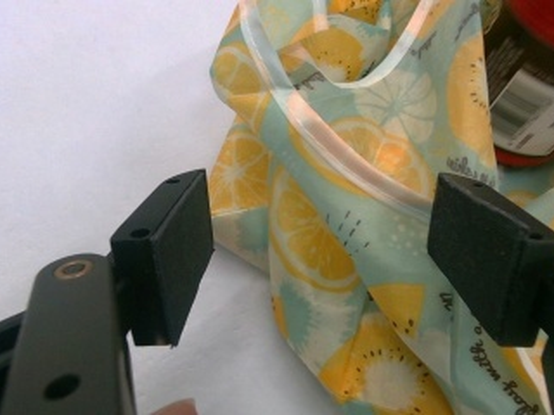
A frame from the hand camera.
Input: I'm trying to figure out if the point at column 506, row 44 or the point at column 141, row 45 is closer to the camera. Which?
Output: the point at column 506, row 44
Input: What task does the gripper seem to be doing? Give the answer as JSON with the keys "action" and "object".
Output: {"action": "reaching to grasp", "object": "fruit-patterned bag"}
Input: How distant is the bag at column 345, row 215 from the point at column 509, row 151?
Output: ~10.8 cm
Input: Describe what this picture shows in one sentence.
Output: Two black gripper fingers are open around a crumpled light teal bag printed with yellow fruit, which lies on a white surface with a red and dark container with a barcode label at the upper right.
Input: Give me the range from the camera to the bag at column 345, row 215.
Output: ~10.6 cm
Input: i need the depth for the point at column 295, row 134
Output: ~10.7 cm
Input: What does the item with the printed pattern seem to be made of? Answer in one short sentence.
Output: It seems to be made of thin, flexible fabric.
